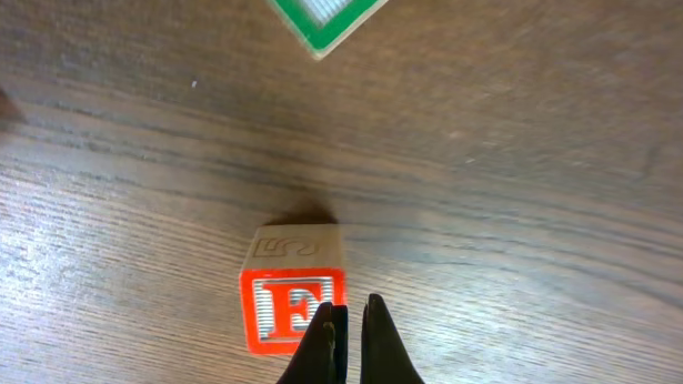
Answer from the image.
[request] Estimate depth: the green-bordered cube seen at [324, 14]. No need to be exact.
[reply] 8 cm
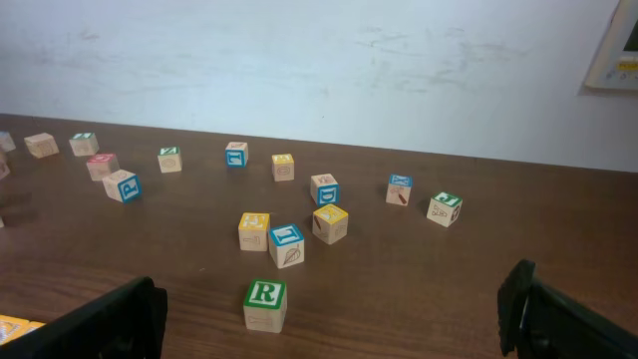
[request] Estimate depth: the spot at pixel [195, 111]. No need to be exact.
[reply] 64 cm
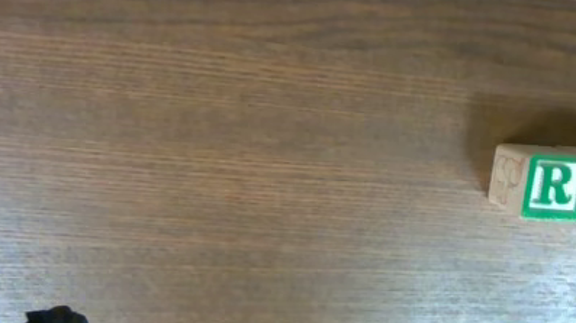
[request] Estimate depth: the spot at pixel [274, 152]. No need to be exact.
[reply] 22 cm
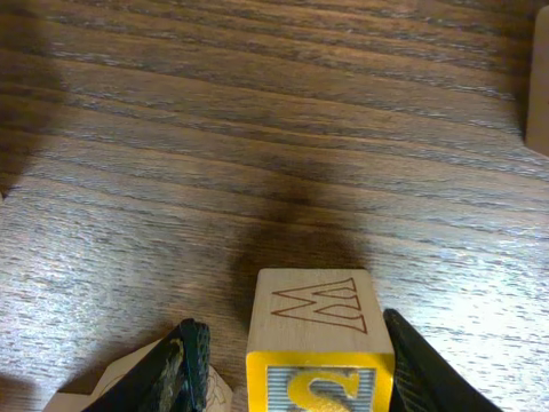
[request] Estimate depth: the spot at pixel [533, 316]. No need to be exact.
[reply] 10 cm
